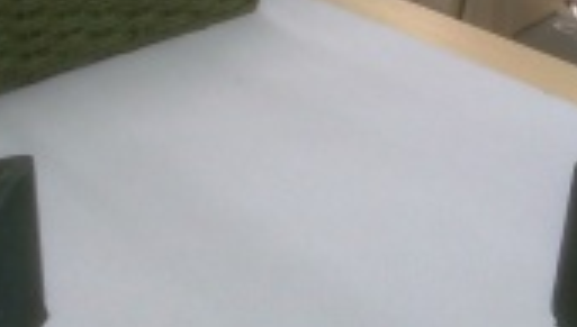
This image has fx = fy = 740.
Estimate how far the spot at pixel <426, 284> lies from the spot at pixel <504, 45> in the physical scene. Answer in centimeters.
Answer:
The distance is about 31.3 centimeters.
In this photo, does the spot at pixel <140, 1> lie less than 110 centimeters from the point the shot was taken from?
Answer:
Yes.
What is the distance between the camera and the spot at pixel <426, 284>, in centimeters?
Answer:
That's 31.8 centimeters.
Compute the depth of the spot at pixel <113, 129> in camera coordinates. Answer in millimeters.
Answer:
It's roughly 400 millimeters from the lens.
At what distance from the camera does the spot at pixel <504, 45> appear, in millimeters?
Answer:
I'd say 576 millimeters.
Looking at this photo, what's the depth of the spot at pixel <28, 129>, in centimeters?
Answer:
It's roughly 39.3 centimeters from the lens.
